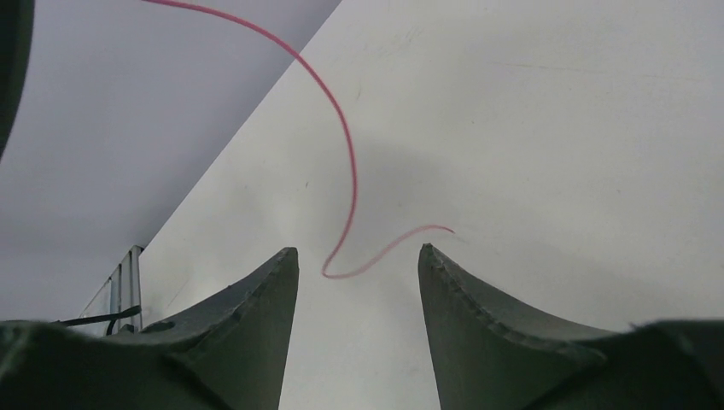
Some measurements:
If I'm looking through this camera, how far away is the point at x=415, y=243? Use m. 0.254 metres
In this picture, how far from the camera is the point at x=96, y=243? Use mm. 631 millimetres
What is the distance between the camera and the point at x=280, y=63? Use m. 0.631 metres
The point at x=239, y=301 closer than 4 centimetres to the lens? Nope
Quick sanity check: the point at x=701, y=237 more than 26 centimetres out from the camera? Nope
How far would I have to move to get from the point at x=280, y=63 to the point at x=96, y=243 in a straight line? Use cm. 44.5 centimetres
